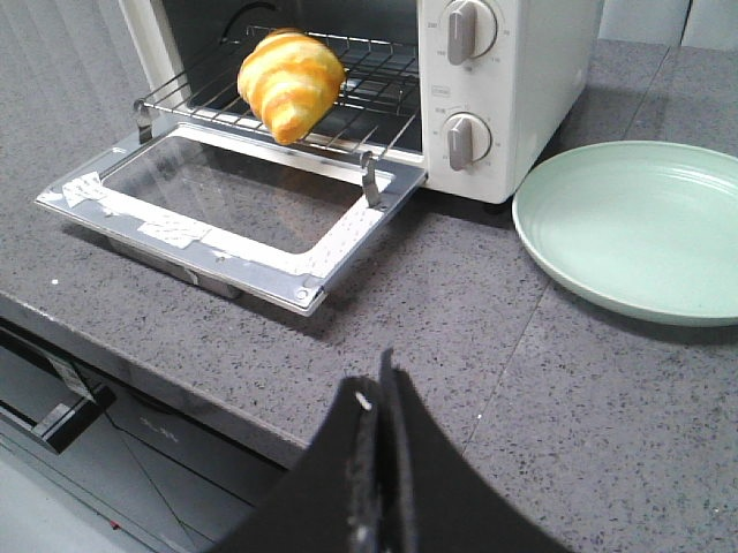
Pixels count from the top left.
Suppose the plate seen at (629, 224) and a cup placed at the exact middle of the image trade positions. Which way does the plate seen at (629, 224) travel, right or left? left
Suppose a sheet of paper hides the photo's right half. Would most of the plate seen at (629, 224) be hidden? yes
